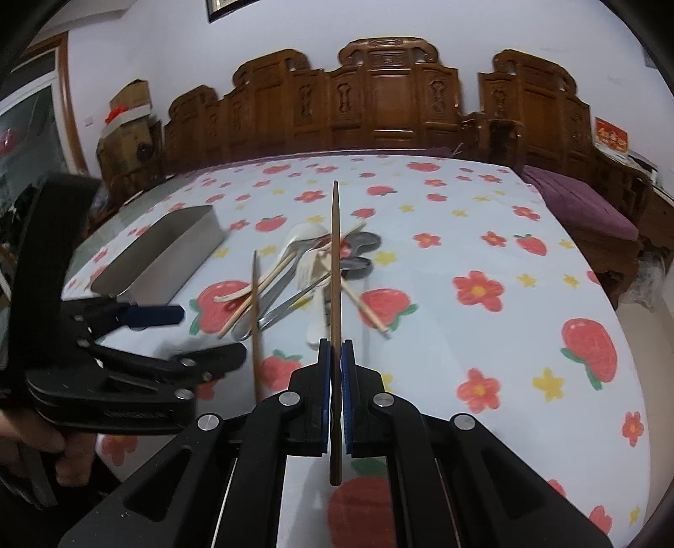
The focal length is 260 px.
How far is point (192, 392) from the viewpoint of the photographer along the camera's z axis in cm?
9.0

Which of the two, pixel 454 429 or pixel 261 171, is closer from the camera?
pixel 454 429

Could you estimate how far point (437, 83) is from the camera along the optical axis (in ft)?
3.005

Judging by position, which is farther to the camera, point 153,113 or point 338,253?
point 153,113

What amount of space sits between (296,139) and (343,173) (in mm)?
962

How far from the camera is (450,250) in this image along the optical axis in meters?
0.280

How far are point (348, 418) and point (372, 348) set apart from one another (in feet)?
0.410

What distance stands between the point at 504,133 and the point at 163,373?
1012mm

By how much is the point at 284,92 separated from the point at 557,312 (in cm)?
157.4

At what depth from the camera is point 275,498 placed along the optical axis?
0.045 metres

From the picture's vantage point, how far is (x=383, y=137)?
1.141 metres

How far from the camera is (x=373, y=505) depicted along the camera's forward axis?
109 millimetres

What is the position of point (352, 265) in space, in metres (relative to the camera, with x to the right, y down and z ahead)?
(0.017, -0.019, 0.263)

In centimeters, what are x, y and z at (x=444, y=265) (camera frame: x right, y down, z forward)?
(11.6, -2.0, 26.1)

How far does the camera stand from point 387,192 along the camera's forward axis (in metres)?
0.425

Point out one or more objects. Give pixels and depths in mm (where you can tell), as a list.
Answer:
- purple cushion [590,210]
- dark brown chopstick [335,252]: 167 mm

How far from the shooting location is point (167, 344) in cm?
22.0
